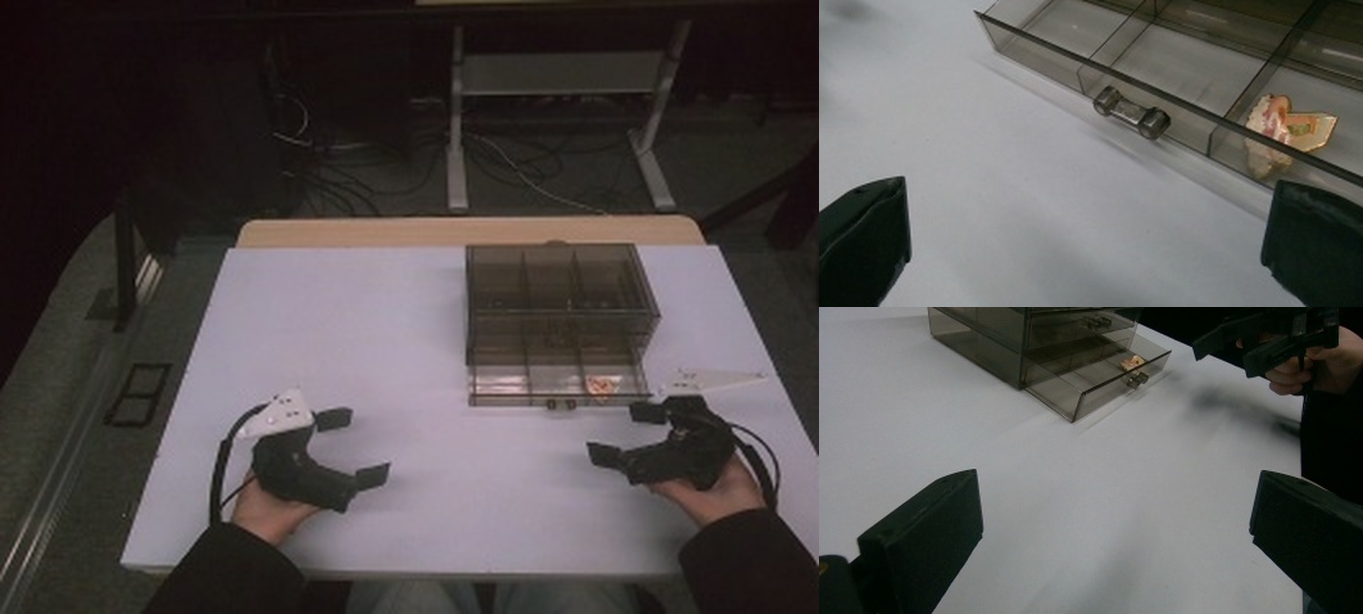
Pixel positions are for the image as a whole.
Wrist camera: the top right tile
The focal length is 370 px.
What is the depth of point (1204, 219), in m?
0.145
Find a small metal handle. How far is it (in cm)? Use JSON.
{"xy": [1130, 111], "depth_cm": 16.3}
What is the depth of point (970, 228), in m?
0.173
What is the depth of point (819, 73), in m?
0.287
